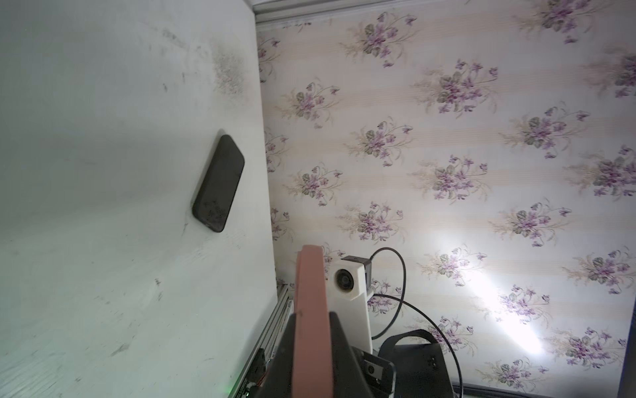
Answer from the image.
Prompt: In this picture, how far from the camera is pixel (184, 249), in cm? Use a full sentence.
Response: The distance from the camera to pixel (184, 249) is 30.8 centimetres.

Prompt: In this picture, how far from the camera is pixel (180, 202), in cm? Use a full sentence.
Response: The distance from the camera to pixel (180, 202) is 30.2 centimetres.

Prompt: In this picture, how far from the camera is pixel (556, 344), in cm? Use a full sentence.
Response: The distance from the camera to pixel (556, 344) is 63.2 centimetres.

